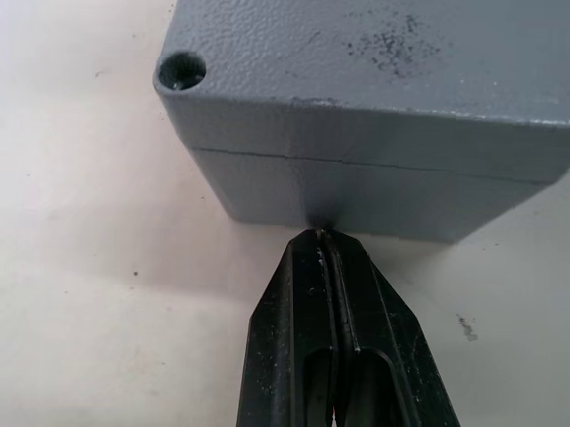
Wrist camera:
What's the distance from my viewpoint to the lid at pixel [374, 52]?
A. 0.120m
B. 0.026m
C. 0.056m
=> C.
distance the lid at pixel [374, 52] and the point at [138, 271]
A. 0.082m
B. 0.044m
C. 0.155m
=> A.
What distance is the point at [69, 284] from the camera at?
A. 0.054m
B. 0.099m
=> B.
Could you estimate how far the point at [192, 287] is from the camera?
A. 0.097m
B. 0.057m
=> A.
What is the distance between the point at [97, 162] and the point at [101, 269], measured point to point?
A. 0.062m
B. 0.021m
C. 0.036m
D. 0.012m
=> C.
